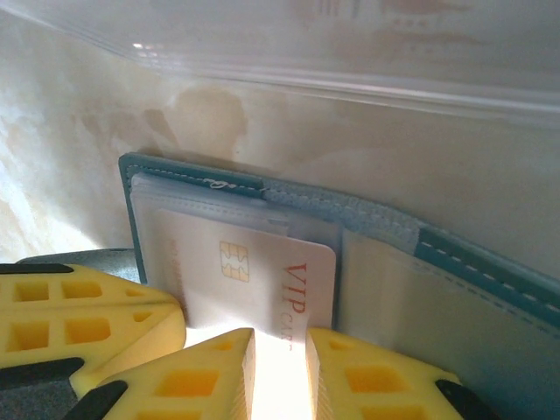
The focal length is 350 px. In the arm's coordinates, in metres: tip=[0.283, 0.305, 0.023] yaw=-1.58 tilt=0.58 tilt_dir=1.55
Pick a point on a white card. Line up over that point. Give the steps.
White card: at (254, 271)
Where the gripper would land: (286, 338)
Error right in the image ≈ -0.010 m
Error up in the image ≈ 0.019 m
Image right, in the arm's axes = (cos(yaw), sin(yaw)) = (cos(-1.58), sin(-1.58)) = (-0.009, -1.000)
Image up, in the arm's axes = (-sin(yaw), cos(yaw)) = (1.000, -0.009)
Move = error right · image right + error up · image up = -0.010 · (-0.009, -1.000) + 0.019 · (1.000, -0.009) = (0.019, 0.010) m
Goal = tip + move = (0.283, 0.305) + (0.019, 0.010) = (0.302, 0.315) m
Length of the move = √(0.019² + 0.010²) = 0.021 m
Lined up to begin with (within 0.02 m)? 0.021 ≥ 0.02, so no
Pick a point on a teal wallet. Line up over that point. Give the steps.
Teal wallet: at (367, 219)
Where the gripper would land: (286, 338)
Error right in the image ≈ 0.017 m
Error up in the image ≈ 0.038 m
Image right, in the arm's axes = (cos(yaw), sin(yaw)) = (cos(-1.58), sin(-1.58)) = (-0.009, -1.000)
Image up, in the arm's axes = (-sin(yaw), cos(yaw)) = (1.000, -0.009)
Move = error right · image right + error up · image up = 0.017 · (-0.009, -1.000) + 0.038 · (1.000, -0.009) = (0.038, -0.017) m
Goal = tip + move = (0.283, 0.305) + (0.038, -0.017) = (0.321, 0.288) m
Length of the move = √(0.038² + (-0.017)²) = 0.042 m
Lined up to begin with (within 0.02 m)? 0.042 ≥ 0.02, so no
